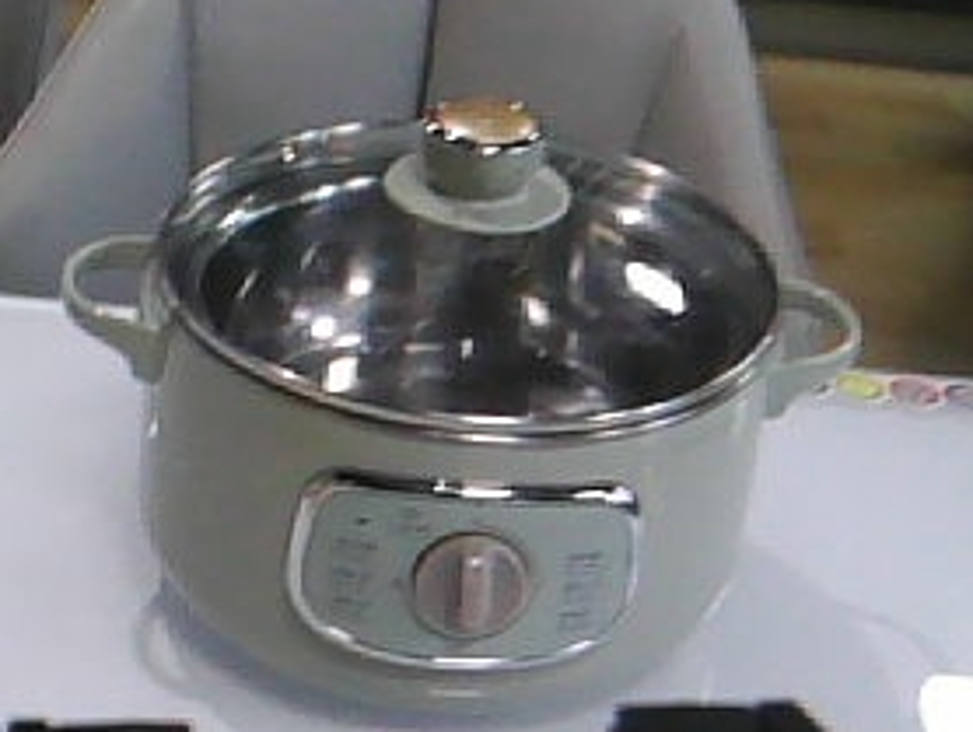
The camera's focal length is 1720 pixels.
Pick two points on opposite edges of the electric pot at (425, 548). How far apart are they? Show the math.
Real span ≈ 25.1 cm
Edges: (153, 238), (731, 567)
Span in pixels = √((731 - 153)² + (567 - 238)²) = 665 px
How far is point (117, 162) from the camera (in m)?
0.953
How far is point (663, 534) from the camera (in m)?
0.608
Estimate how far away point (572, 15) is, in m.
0.977
